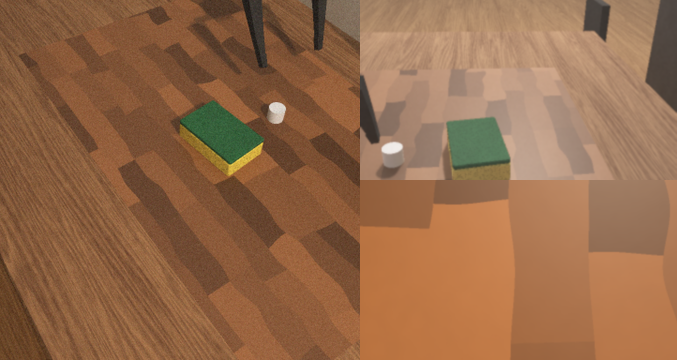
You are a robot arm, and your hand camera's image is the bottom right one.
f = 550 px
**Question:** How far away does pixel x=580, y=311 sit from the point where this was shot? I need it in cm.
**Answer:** 22 cm

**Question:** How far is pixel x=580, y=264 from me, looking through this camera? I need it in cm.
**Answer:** 23 cm

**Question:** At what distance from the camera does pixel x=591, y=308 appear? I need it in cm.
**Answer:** 22 cm

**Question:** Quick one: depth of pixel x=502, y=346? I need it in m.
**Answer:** 0.21 m

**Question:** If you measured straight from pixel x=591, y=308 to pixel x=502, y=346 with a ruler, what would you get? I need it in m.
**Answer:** 0.04 m

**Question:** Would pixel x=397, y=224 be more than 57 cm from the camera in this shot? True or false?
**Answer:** False

